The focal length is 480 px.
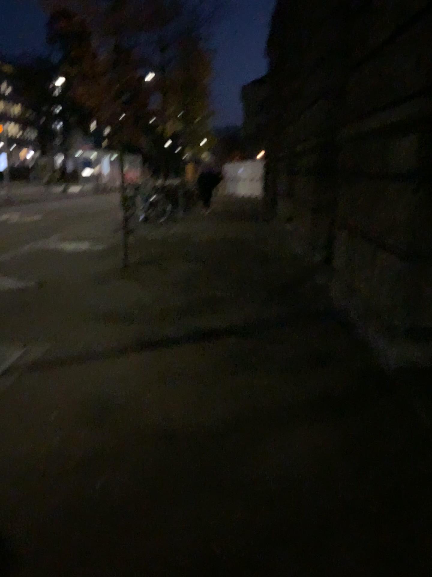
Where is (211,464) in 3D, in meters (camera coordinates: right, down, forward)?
(-0.02, 0.84, 2.23)

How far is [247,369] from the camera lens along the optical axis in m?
3.32

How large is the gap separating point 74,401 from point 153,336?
1.21 metres

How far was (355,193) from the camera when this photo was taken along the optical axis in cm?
453

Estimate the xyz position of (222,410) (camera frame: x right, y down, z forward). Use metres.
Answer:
(0.04, 0.73, 2.74)

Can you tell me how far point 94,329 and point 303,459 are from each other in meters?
2.39

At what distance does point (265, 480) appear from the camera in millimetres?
2127

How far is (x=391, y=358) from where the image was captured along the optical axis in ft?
11.2

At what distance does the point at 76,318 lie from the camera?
4453mm

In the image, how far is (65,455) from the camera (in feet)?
7.50

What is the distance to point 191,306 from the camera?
4.80m

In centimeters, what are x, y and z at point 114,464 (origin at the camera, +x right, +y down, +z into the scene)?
(-46, 84, 222)

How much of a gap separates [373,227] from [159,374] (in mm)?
2072

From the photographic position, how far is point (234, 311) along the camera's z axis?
4.67 m

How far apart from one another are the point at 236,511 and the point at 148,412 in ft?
3.03

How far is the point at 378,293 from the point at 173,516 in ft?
8.06

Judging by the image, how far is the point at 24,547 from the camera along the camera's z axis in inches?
67.8
